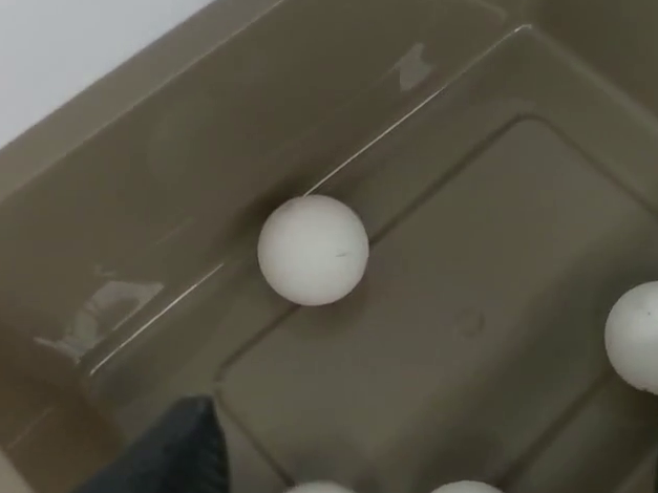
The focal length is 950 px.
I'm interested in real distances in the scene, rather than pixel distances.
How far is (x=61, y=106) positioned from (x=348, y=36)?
10.1cm

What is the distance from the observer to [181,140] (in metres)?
0.309

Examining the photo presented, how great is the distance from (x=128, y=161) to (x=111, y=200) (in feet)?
0.050

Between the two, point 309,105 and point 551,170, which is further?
point 551,170

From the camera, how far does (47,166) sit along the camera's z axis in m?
0.279

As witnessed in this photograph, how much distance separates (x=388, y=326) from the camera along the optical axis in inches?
13.83

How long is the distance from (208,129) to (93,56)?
45 millimetres

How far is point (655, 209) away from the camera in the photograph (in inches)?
14.41

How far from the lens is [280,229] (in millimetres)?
335

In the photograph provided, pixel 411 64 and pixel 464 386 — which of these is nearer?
pixel 464 386

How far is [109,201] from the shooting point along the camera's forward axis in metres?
0.305

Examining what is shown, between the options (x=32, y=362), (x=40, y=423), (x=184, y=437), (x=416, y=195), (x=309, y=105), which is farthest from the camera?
(x=416, y=195)

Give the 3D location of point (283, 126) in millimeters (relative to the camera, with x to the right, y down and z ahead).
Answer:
(-16, -43, 342)

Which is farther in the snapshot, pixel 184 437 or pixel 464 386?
pixel 464 386

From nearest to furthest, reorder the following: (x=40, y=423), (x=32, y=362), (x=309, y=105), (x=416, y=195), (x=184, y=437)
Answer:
(x=184, y=437) < (x=40, y=423) < (x=32, y=362) < (x=309, y=105) < (x=416, y=195)

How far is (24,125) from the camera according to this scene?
28.6cm

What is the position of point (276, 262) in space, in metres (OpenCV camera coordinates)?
(-0.018, 0.006, 0.336)

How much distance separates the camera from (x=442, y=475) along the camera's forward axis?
0.328 m

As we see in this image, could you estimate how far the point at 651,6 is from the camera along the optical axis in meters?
0.357

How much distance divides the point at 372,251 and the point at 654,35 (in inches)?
5.56

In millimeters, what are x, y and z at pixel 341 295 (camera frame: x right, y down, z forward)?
(5, 18, 342)

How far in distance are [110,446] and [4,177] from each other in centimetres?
10.4

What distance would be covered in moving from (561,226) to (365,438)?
4.44 inches
